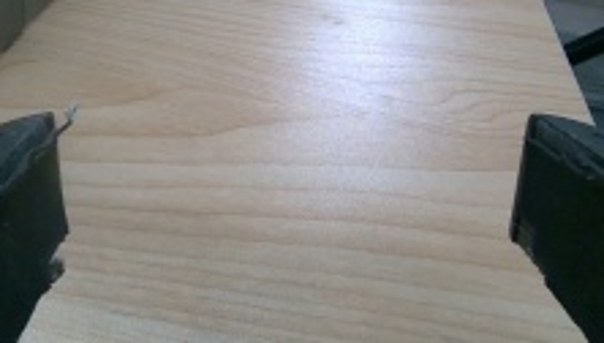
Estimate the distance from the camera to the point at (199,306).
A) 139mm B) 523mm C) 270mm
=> A
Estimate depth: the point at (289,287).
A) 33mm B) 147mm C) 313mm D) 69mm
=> B
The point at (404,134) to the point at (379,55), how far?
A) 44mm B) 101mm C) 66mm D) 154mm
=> A
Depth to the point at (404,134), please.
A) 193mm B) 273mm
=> A
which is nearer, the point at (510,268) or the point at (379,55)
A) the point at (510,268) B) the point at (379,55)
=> A
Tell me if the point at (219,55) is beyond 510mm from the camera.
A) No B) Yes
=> A
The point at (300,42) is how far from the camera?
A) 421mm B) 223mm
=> B
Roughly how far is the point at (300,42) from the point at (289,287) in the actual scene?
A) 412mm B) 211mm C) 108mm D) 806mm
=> C
